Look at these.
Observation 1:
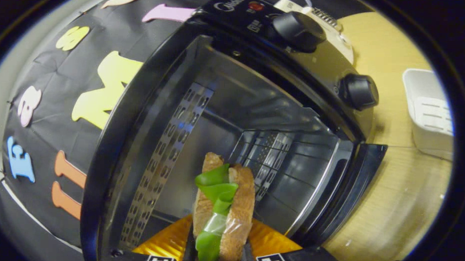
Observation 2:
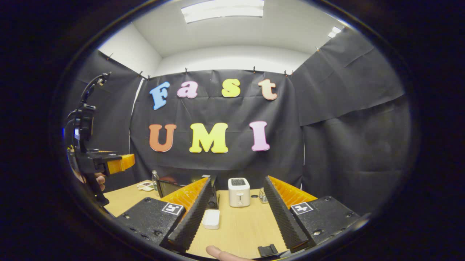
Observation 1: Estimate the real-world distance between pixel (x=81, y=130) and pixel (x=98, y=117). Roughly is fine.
98 millimetres
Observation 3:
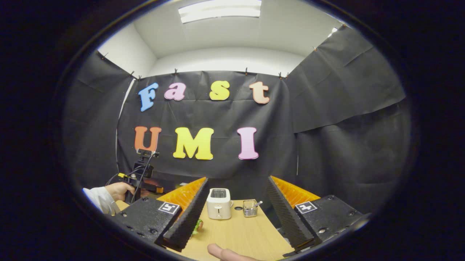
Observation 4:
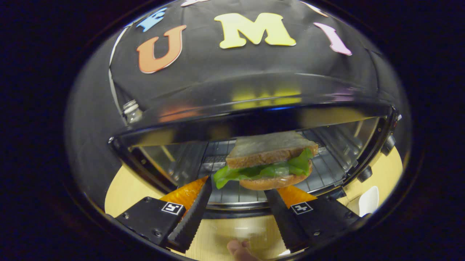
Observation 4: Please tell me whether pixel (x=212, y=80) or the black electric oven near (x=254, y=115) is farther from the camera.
Pixel (x=212, y=80)
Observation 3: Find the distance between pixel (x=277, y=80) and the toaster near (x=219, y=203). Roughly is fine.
1366 millimetres
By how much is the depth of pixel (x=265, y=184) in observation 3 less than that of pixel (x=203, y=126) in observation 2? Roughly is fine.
206 millimetres
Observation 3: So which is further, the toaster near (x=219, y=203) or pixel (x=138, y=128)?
Pixel (x=138, y=128)
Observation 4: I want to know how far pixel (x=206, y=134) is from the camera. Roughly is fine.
74 millimetres
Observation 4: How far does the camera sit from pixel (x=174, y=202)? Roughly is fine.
70 millimetres
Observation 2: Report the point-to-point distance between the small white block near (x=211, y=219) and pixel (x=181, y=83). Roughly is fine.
1441 millimetres
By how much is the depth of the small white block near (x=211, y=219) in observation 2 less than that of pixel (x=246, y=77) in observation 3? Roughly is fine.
764 millimetres
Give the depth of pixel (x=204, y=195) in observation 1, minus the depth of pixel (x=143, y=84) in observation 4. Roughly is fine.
-349 millimetres
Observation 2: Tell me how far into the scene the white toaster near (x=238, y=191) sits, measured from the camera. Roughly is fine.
561 millimetres
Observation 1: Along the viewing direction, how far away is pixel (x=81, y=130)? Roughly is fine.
409 millimetres
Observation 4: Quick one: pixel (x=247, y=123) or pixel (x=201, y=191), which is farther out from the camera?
Pixel (x=201, y=191)
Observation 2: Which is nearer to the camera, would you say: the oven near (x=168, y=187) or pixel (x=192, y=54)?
The oven near (x=168, y=187)
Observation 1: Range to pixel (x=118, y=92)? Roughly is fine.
470 millimetres
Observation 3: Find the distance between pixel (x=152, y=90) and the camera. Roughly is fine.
1024 millimetres
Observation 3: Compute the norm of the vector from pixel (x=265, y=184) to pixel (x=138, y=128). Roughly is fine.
1386 millimetres
